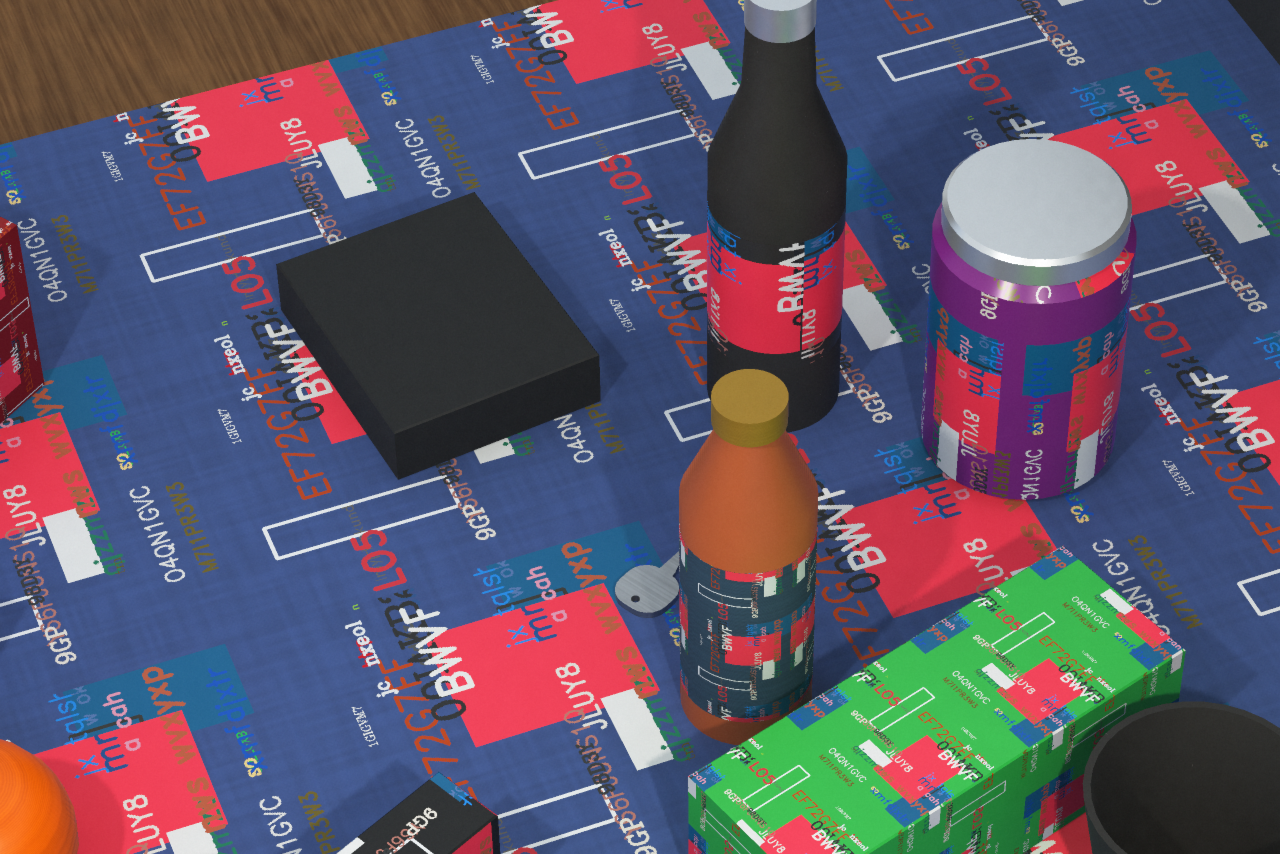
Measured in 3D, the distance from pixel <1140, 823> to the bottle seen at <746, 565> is 0.19 metres.
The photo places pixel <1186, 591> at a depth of 1.64 metres.
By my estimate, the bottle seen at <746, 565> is 1.50 metres from the camera.
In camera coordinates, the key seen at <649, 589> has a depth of 1.64 metres.
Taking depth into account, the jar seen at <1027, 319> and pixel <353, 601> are 0.31 metres apart.
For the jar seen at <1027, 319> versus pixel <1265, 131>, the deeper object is pixel <1265, 131>.
